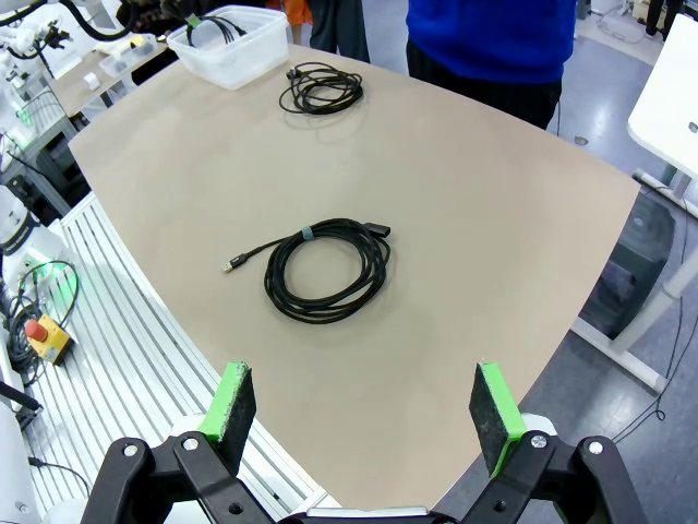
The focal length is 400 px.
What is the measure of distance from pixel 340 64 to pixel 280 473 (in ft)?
2.578

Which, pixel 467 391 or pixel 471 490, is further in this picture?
pixel 471 490

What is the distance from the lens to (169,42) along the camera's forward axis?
81.9cm

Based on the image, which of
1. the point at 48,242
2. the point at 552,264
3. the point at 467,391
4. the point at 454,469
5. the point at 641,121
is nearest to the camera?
the point at 454,469

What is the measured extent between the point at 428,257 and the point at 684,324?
141.7 cm

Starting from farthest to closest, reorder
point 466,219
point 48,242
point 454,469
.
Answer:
point 48,242 → point 466,219 → point 454,469

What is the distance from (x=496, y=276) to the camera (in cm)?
44.4

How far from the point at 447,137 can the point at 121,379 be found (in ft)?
2.306

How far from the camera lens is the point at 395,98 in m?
0.671

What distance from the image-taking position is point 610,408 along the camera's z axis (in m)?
1.078

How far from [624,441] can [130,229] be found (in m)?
1.498

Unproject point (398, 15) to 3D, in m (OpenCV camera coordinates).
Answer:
(0.400, -2.165, 2.866)

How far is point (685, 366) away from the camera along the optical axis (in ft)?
3.504

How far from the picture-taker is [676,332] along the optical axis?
3.758 ft

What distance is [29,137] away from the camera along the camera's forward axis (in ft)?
4.653

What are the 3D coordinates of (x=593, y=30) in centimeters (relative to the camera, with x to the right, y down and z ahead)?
(207.5, -205.6, 246.4)

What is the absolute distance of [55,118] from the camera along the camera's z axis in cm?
149.7

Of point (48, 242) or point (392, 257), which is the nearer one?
point (392, 257)

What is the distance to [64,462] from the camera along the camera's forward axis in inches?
21.03

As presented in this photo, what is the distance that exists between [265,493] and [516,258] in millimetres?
459

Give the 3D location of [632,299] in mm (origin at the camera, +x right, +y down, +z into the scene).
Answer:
(912, 96, 1055)

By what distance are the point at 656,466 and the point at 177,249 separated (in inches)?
59.52

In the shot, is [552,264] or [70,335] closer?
[552,264]
